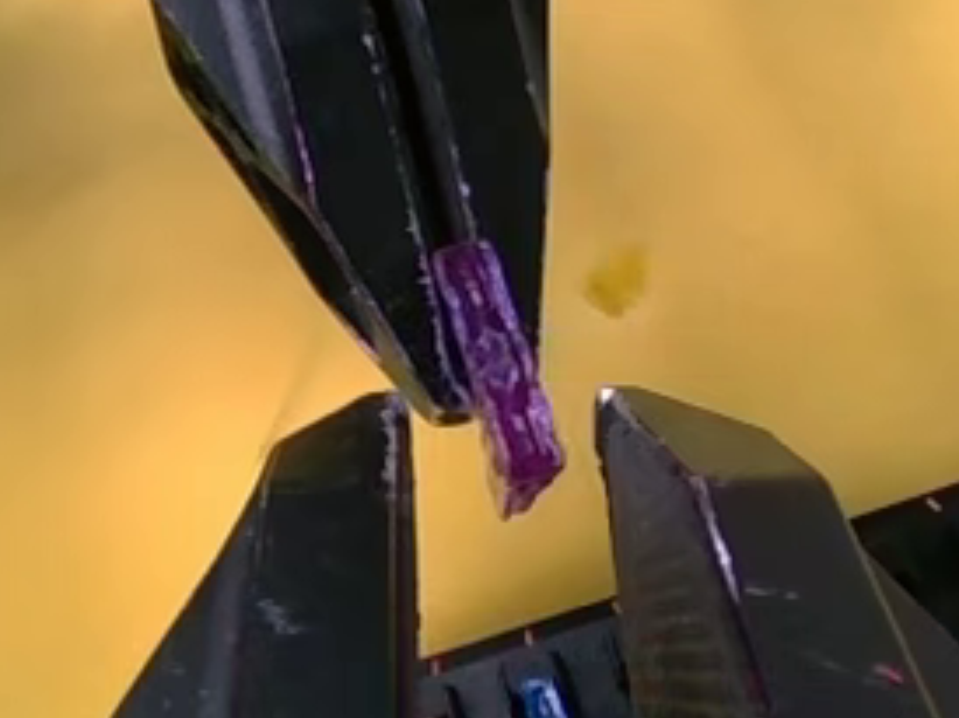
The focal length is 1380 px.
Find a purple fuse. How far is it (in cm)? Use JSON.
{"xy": [467, 271], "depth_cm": 10.3}
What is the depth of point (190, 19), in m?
0.112
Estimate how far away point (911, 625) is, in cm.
7.1
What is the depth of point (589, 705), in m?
0.179
